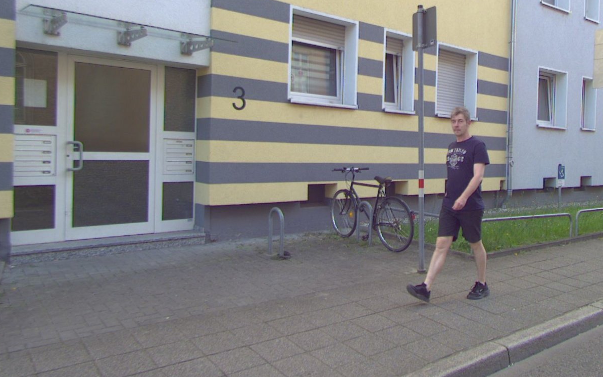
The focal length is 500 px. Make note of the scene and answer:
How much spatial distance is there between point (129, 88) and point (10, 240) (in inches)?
125

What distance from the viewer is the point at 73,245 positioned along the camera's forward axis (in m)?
6.02

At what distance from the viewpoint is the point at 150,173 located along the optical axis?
671cm

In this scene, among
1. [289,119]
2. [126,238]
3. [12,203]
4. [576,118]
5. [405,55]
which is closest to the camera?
[12,203]

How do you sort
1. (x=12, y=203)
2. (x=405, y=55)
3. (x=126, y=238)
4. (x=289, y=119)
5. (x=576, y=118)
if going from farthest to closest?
(x=576, y=118) → (x=405, y=55) → (x=289, y=119) → (x=126, y=238) → (x=12, y=203)

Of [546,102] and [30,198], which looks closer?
[30,198]

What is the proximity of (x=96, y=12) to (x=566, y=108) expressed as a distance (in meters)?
10.5

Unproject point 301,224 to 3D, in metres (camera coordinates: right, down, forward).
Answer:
(0.02, 0.53, 7.82)

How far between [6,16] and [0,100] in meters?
0.82

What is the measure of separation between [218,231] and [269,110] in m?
1.75

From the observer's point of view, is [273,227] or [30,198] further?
[273,227]

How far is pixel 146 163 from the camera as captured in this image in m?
6.74

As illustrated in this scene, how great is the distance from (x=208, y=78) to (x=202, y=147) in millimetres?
892

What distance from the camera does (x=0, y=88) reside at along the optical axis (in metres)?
5.44

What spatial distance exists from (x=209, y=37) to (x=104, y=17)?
1192 mm

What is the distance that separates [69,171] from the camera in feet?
20.5

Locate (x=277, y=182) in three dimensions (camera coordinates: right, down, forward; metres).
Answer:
(-0.33, -0.10, 7.34)

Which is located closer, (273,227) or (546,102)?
(273,227)

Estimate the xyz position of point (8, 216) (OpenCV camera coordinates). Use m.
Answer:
(-2.95, 0.25, 5.59)

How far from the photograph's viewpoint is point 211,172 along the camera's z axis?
6.74m

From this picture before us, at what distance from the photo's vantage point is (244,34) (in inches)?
269

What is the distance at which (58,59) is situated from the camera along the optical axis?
20.0 feet

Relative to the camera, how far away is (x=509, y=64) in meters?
10.2
